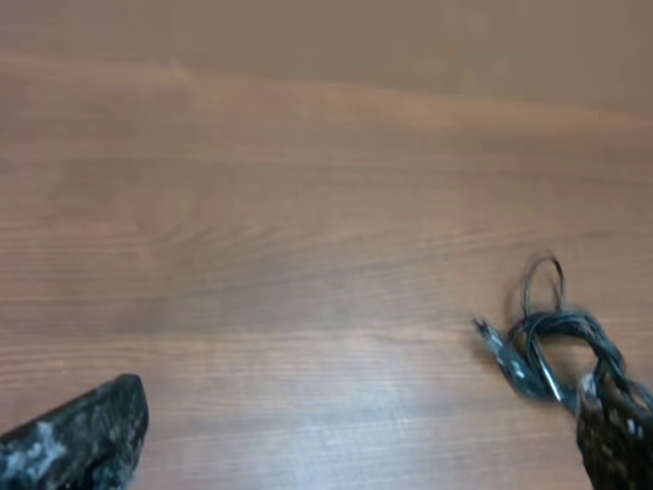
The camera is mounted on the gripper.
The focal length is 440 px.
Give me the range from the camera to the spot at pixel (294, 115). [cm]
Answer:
Depth: 56.5 cm.
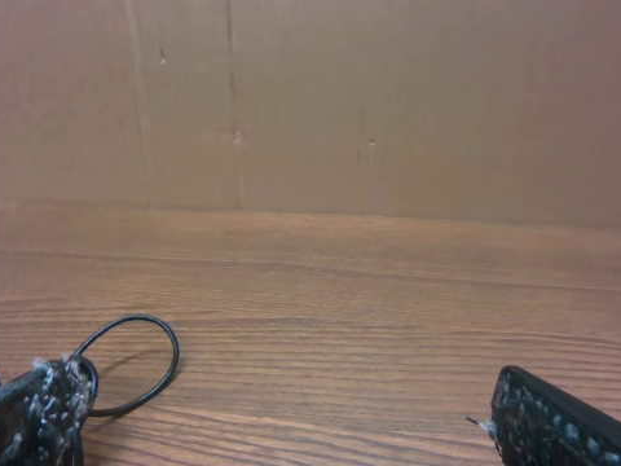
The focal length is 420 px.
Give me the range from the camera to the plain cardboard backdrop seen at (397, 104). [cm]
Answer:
Depth: 56.5 cm.
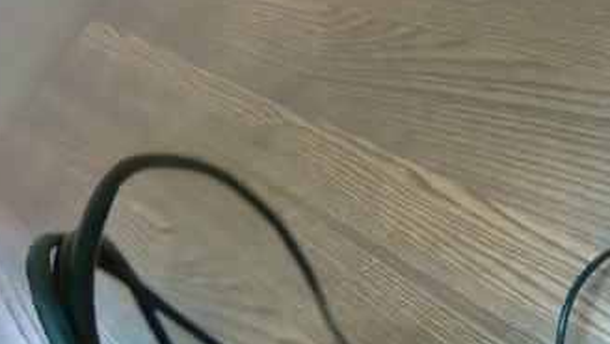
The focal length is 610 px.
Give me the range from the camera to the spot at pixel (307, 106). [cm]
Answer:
Depth: 60.9 cm.
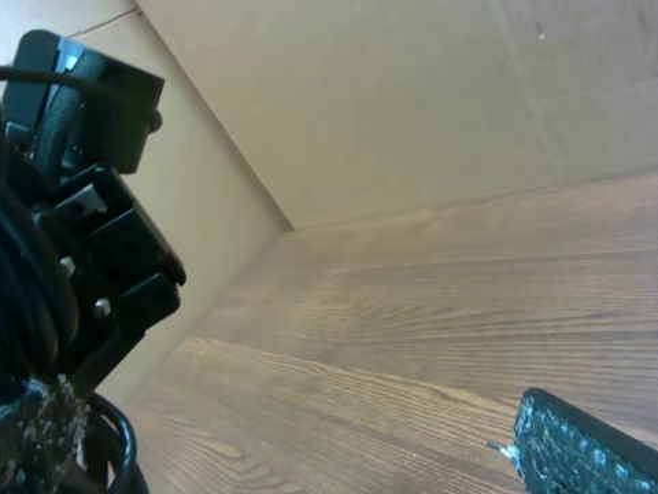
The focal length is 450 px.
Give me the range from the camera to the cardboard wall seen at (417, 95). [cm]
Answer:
Depth: 71.8 cm.
